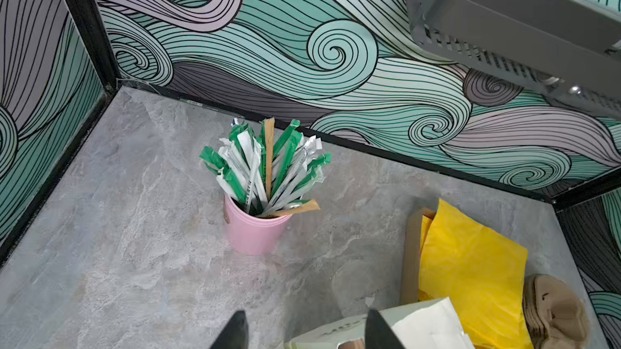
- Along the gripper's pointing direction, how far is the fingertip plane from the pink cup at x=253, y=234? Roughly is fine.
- 24 centimetres.
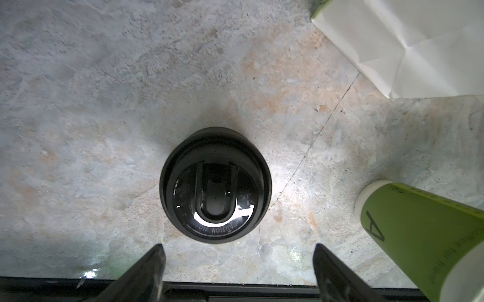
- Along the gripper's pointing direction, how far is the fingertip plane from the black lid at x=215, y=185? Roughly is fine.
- 4 centimetres.
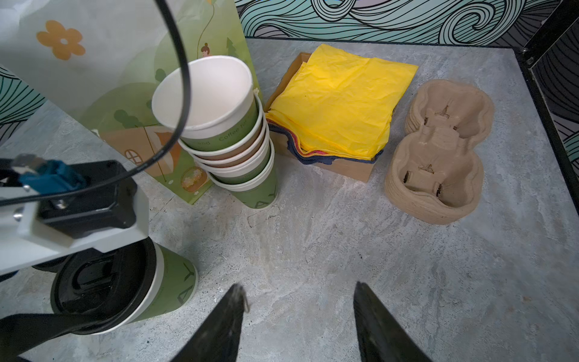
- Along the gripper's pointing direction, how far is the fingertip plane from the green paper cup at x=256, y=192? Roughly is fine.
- 17 centimetres.
